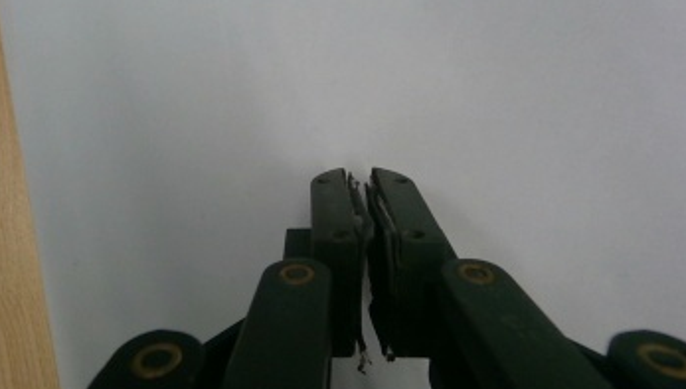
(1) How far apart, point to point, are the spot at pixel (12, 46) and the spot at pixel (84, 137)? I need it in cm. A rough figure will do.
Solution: The distance is about 4 centimeters.
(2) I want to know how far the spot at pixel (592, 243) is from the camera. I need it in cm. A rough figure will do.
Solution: Estimated at 12 centimeters.
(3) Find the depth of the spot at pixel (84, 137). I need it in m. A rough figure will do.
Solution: It's about 0.12 meters away.
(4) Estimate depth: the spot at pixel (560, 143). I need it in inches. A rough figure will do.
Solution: Roughly 5 inches.
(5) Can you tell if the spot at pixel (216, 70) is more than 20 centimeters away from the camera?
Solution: No
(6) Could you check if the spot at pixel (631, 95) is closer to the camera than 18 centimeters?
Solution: Yes
